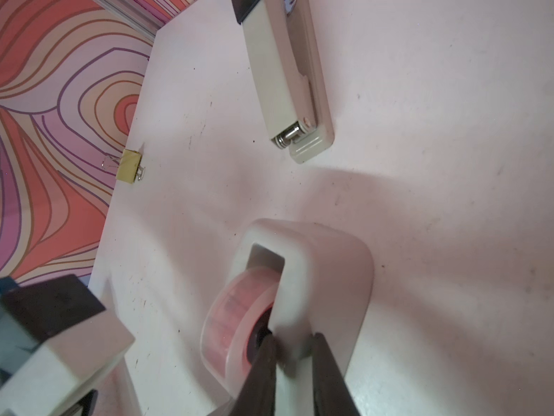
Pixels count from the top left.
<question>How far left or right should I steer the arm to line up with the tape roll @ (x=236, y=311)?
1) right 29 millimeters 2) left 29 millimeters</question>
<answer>2) left 29 millimeters</answer>
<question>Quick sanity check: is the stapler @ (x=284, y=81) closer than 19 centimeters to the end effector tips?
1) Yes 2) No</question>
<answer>1) Yes</answer>
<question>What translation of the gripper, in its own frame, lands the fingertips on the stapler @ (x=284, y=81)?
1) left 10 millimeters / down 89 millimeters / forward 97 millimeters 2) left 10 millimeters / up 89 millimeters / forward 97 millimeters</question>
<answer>2) left 10 millimeters / up 89 millimeters / forward 97 millimeters</answer>
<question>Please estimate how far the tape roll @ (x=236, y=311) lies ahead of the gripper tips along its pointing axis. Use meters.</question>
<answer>0.015 meters</answer>
